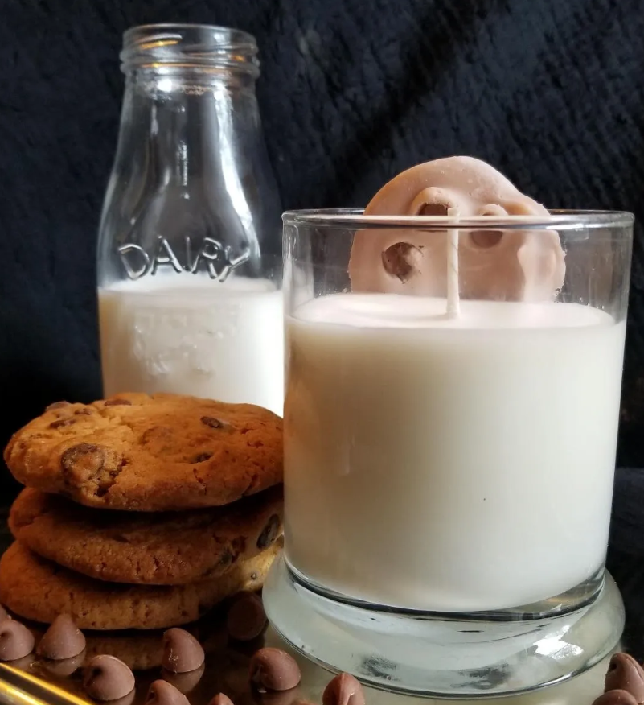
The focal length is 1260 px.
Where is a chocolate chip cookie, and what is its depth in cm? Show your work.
Location: (146, 536)
Edges: (11, 531), (276, 538)
Size in the image = sqrt((276 - 11)**2 + (538 - 531)**2) = 265 px
True size ~ 6.2 cm
Distance from the camera = focal length * true size / size in the image = 1260 * 6.2 / 265 = 29.5 cm
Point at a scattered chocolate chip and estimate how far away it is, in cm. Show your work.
Location: (273, 670)
Edges: (250, 664), (301, 677)
Size in the image = sqrt((301 - 250)**2 + (677 - 664)**2) = 53 px
True size ~ 1.1 cm
Distance from the camera = focal length * true size / size in the image = 1260 * 1.1 / 53 = 26.2 cm
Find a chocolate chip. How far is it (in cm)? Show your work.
Location: (92, 466)
Edges: (62, 455), (117, 476)
Size in the image = sqrt((117 - 62)**2 + (476 - 455)**2) = 59 px
True size ~ 1.4 cm
Distance from the camera = focal length * true size / size in the image = 1260 * 1.4 / 59 = 29.9 cm
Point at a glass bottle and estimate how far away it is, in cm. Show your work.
Location: (190, 224)
Edges: (187, 25), (197, 395)
Size in the image = sqrt((197 - 187)**2 + (395 - 25)**2) = 370 px
True size ~ 11.8 cm
Distance from the camera = focal length * true size / size in the image = 1260 * 11.8 / 370 = 40.2 cm
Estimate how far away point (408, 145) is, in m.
0.429
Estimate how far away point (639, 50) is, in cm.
40.5
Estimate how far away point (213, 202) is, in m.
0.402
